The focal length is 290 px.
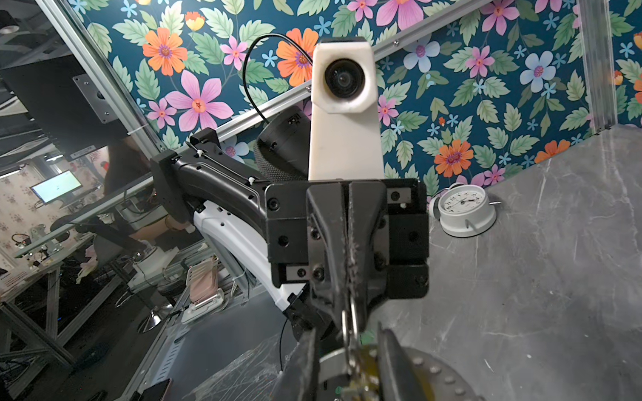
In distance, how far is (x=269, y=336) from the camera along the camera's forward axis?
635 millimetres

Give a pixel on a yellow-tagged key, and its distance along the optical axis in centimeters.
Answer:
(365,376), 7.5 centimeters

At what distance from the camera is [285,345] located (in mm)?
590

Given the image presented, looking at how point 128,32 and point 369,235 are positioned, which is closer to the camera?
point 369,235

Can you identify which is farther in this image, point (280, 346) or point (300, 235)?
point (280, 346)

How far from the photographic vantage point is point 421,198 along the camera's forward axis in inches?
7.19

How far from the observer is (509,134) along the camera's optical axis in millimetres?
695

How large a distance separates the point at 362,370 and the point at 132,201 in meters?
0.92

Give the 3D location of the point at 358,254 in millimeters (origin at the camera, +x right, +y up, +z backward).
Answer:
(17, -21, -121)

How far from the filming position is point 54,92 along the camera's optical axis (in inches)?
27.44

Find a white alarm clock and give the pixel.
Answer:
(466,207)

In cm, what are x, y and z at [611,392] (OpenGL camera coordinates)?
(31.4, -19.6, -29.5)

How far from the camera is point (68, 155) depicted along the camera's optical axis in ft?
2.36

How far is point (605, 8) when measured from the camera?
547 millimetres

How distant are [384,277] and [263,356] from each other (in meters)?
0.51

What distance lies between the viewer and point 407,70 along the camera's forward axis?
0.64m

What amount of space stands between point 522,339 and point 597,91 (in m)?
0.64

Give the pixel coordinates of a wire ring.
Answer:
[348, 318]

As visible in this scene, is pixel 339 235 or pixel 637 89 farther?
pixel 637 89

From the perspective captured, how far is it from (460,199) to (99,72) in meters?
0.80
